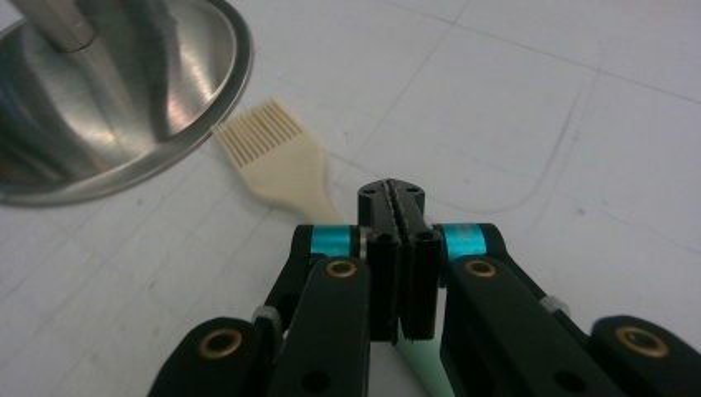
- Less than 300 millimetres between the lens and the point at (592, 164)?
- yep
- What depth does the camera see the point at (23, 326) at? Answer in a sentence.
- It's 117 millimetres away.
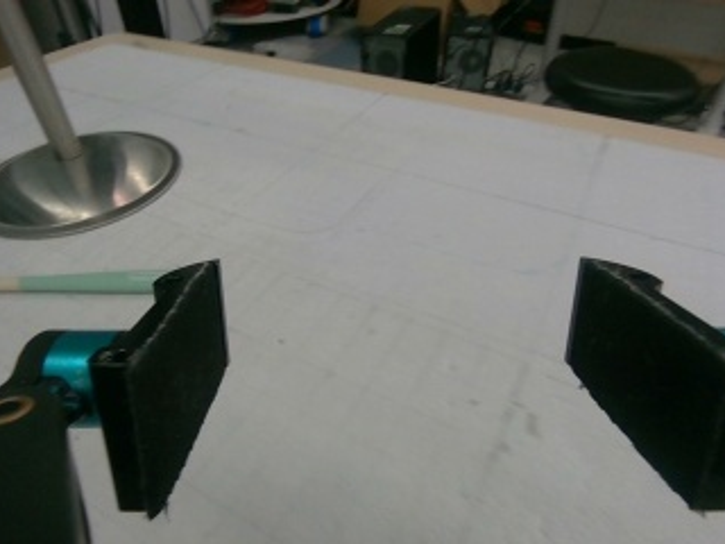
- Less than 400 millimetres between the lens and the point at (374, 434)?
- yep
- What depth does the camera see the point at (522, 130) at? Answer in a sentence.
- It's 414 millimetres away.
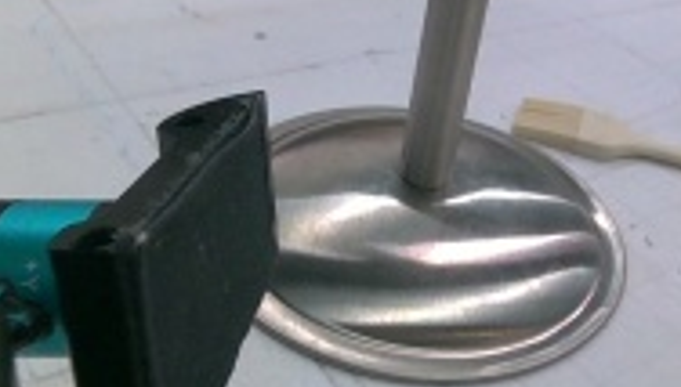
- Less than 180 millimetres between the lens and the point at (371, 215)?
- nope
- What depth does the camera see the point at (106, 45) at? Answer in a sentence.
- It's 368 millimetres away.
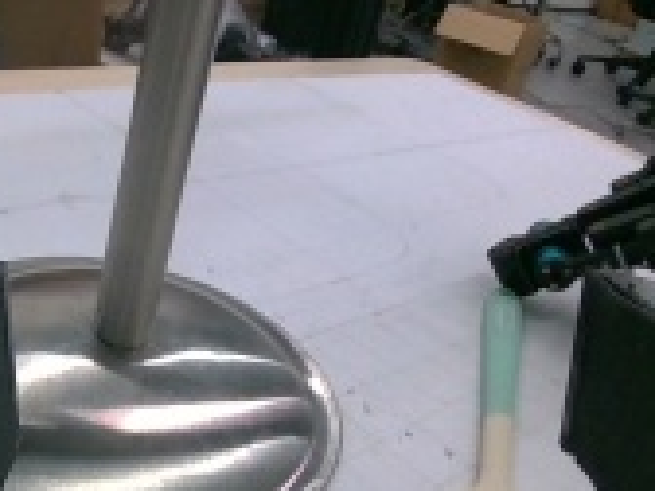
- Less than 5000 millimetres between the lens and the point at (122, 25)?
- yep
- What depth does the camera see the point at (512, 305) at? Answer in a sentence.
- It's 391 millimetres away.
